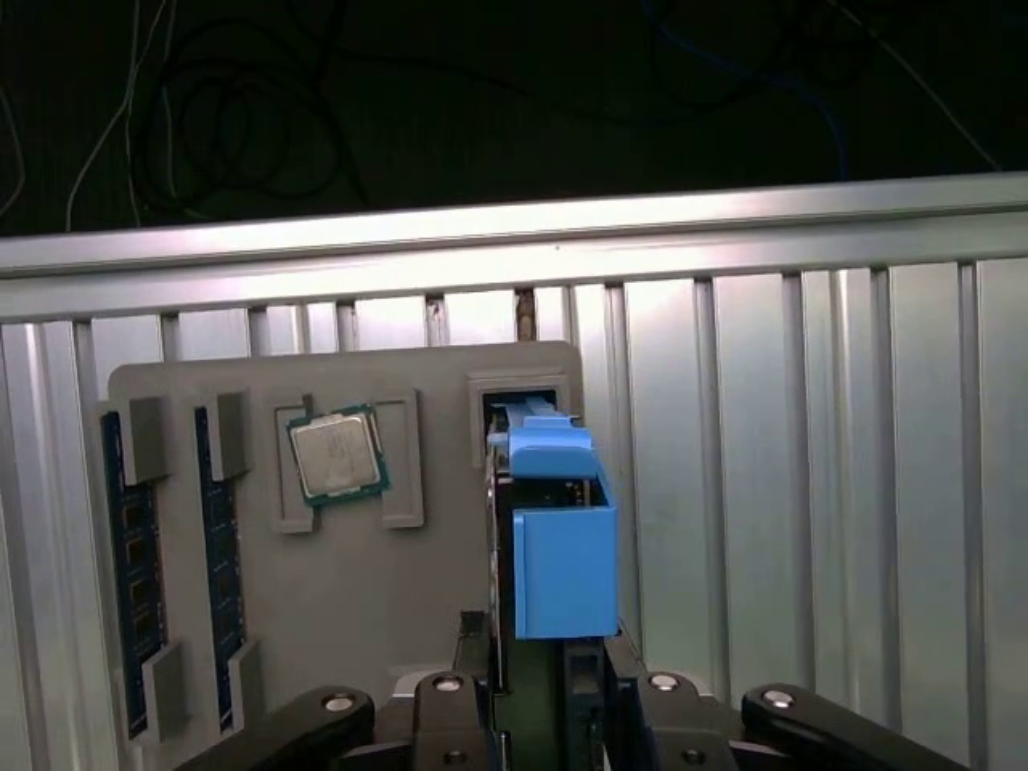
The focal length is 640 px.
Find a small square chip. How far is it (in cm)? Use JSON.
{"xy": [338, 450], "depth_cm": 26.4}
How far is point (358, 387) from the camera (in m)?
0.272
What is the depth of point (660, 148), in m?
1.110
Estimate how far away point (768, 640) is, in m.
0.291
